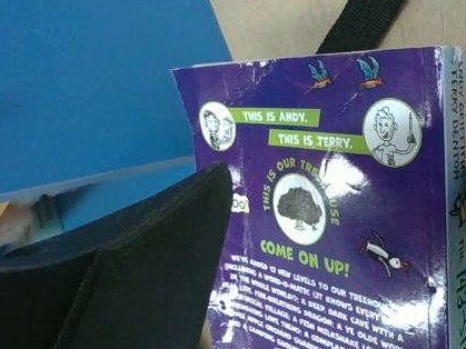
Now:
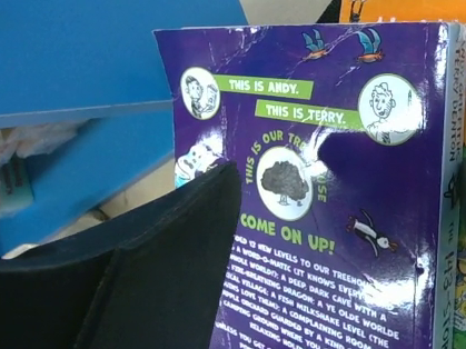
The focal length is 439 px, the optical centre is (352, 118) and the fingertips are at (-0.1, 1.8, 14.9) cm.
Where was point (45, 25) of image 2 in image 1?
[55, 106]
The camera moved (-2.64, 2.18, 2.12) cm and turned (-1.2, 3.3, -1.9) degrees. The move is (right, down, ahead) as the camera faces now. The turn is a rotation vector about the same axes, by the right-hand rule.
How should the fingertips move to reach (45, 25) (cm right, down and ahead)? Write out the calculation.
In image 1: (55, 106)
Lens distortion: small
Corrected for the turn = (55, 106) rotated by (1.2, -3.3, 1.9) degrees = (17, 85)
Shift in y = 85 - 25 = 60 px
Pixels from centre = 85 - 118 = -33 px
Depth = (focal length * move down - pixels from centre * move ahead) / shift = (439 * 2.18 - (-33) * 2.12) / 60 = (957.02 - (-69.96)) / 60 = 1026.98 / 60 = 17.1 cm
Right of the camera ≈ -12.1 cm
Down from the camera ≈ -3.7 cm
Offset = (right, down, depth) - fingertips = (-12.1, -3.7, 17.1) - (-0.1, 1.8, 14.9) = (-12.0, -5.5, 2.2) cm
Would closing now pinch that exact spot? no
